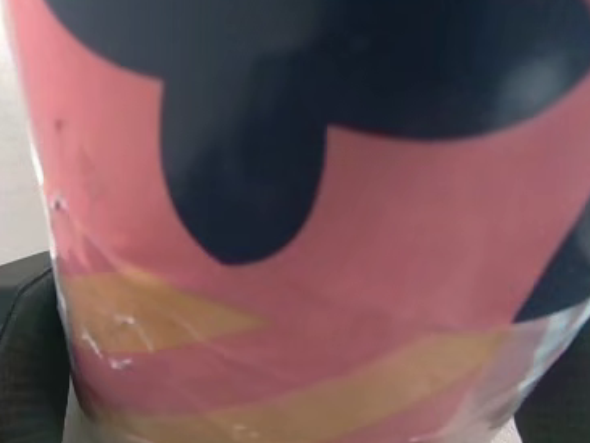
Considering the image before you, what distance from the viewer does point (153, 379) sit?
0.060m

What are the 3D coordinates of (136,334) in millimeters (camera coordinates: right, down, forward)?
(-15, 11, 58)

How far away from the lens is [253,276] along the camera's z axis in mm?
52

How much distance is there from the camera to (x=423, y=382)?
5.8cm

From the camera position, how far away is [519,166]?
49 mm

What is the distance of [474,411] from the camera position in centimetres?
6.4

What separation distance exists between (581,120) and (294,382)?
0.102 ft

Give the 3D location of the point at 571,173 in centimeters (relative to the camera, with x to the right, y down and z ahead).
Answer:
(2.1, -0.4, 5.1)

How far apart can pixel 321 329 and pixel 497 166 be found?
1.9 cm

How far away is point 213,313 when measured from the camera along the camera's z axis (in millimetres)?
54

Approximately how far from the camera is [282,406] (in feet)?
0.191

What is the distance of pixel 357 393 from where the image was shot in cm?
5.7

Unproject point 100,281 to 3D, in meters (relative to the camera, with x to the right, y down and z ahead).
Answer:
(-0.018, 0.005, 0.057)

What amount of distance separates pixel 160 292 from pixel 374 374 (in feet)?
0.066

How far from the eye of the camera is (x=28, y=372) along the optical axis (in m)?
0.068

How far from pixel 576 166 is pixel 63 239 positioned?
0.044 meters

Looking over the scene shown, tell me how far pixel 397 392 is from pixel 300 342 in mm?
11
